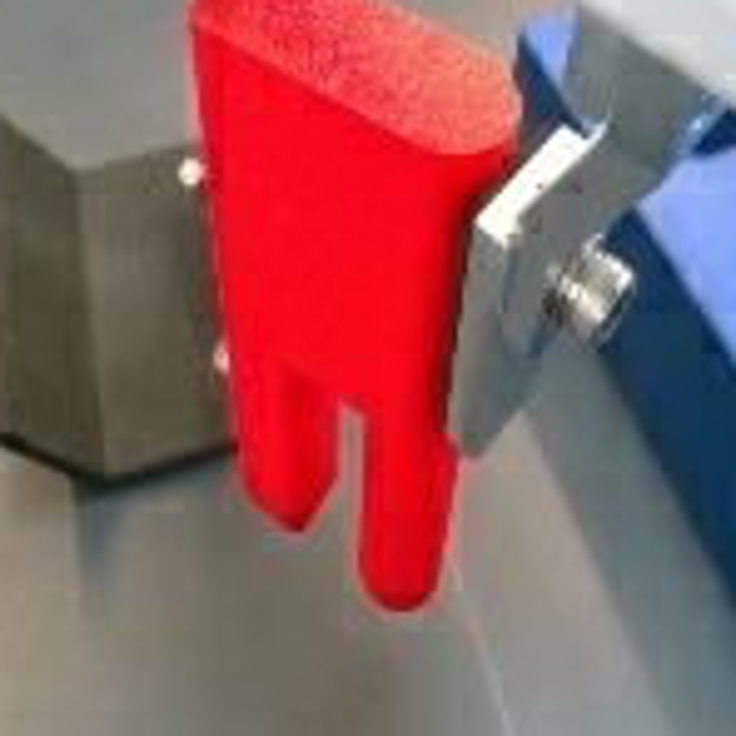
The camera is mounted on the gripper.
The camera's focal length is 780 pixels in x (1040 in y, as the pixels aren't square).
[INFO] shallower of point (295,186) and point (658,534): Point (295,186).
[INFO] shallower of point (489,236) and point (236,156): Point (489,236).
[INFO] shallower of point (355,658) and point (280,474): Point (280,474).
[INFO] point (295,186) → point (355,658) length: 13.1 cm.
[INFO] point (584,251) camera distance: 11.0 cm.
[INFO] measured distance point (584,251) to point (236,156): 5.7 cm.
